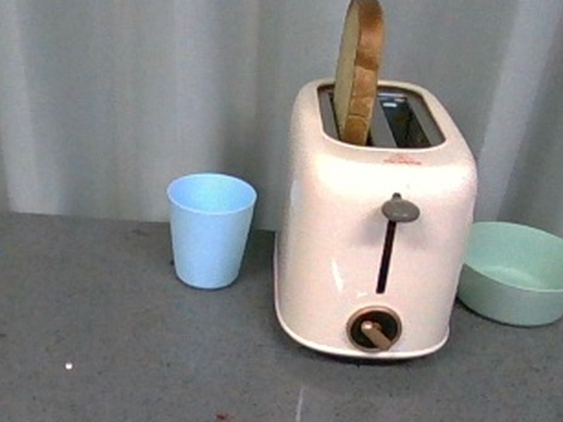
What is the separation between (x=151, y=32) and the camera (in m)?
0.680

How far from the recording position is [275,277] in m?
0.625

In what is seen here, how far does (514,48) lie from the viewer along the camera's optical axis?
676mm

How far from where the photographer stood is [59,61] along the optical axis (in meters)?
0.697

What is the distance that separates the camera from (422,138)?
0.598 meters

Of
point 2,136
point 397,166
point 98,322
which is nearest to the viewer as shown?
point 397,166

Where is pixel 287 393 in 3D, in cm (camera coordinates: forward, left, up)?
(53.1, -0.4, -13.4)

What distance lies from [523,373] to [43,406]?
0.366 meters

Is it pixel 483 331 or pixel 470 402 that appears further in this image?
pixel 483 331

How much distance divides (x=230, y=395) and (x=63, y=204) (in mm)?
338

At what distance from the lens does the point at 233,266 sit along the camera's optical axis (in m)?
0.648

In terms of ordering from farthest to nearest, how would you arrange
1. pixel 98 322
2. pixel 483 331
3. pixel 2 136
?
1. pixel 2 136
2. pixel 483 331
3. pixel 98 322

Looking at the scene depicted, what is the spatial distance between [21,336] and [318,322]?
0.235 metres

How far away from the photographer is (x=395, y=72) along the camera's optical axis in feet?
2.371

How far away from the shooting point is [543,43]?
0.682 m

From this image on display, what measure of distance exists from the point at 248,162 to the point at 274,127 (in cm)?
4.9

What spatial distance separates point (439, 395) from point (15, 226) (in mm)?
445

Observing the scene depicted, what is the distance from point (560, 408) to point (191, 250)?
0.312 m

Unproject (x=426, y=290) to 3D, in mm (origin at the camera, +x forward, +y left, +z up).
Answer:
(536, -102, -58)

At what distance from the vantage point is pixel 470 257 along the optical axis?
0.726 metres

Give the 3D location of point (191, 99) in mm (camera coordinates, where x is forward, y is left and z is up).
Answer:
(697, 86, 103)

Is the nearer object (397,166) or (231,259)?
(397,166)

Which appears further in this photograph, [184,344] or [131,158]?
[131,158]
